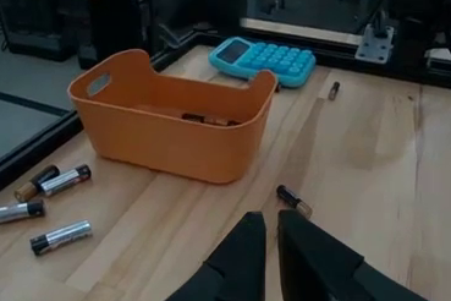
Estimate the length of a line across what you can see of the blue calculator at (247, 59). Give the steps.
Actual size ≈ 15.8 cm
Edge pixels: (211, 53), (310, 71)
Size in pixels = √((310 - 211)² + (71 - 53)²) = 101 px
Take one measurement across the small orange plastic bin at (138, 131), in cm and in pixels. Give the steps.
Actual size ≈ 19.5 cm
Edge pixels: (72, 99), (263, 131)
Size in pixels = √((263 - 72)² + (131 - 99)²) = 194 px
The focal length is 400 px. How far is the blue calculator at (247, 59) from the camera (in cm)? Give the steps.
Depth = focal length × actual size / size in pixels = 400 × 15.8 / 101 = 62.6 cm
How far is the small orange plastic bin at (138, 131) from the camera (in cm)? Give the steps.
Depth = focal length × actual size / size in pixels = 400 × 19.5 / 194 = 40.2 cm
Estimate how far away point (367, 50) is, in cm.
65.3
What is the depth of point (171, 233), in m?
0.36
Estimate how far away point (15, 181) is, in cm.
40.8
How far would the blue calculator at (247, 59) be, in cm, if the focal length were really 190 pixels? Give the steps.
Depth = focal length × actual size / size in pixels = 190 × 15.8 / 101 = 29.7 cm
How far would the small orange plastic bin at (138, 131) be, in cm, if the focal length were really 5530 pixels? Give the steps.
Depth = focal length × actual size / size in pixels = 5530 × 19.5 / 194 = 555.9 cm
